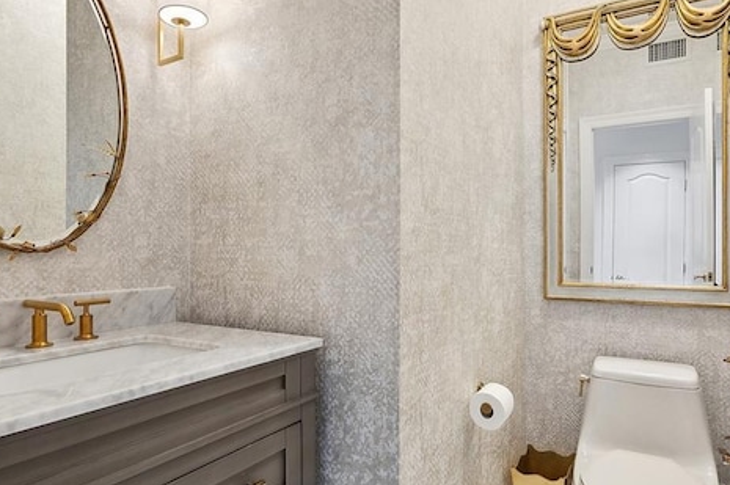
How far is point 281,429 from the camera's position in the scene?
4.01 ft

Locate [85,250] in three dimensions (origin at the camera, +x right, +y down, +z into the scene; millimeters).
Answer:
(-801, 23, 1457)

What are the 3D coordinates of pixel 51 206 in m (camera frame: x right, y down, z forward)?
(-0.85, -0.10, 1.37)

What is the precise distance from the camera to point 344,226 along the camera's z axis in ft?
4.39

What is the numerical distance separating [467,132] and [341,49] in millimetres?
534

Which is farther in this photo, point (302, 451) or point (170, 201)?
point (170, 201)

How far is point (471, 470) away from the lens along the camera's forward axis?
1664mm

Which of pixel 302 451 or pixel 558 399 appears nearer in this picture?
pixel 302 451

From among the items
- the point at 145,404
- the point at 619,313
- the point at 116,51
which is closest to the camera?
the point at 145,404

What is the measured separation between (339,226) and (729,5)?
1773mm

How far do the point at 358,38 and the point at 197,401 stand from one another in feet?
3.20

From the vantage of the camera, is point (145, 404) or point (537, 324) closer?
point (145, 404)

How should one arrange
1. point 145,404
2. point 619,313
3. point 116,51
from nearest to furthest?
point 145,404
point 116,51
point 619,313

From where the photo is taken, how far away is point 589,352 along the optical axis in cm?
209

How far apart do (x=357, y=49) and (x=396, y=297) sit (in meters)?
0.67

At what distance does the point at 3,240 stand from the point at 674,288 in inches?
89.2

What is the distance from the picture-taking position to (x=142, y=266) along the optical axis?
1.59 metres

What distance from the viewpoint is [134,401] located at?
35.5 inches

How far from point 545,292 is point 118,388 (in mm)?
1806

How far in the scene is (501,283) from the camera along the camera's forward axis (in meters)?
1.96

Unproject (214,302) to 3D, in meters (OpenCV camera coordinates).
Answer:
(-0.49, 0.20, 1.64)

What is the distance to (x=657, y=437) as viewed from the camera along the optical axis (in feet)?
5.84

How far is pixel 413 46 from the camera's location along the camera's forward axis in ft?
4.34
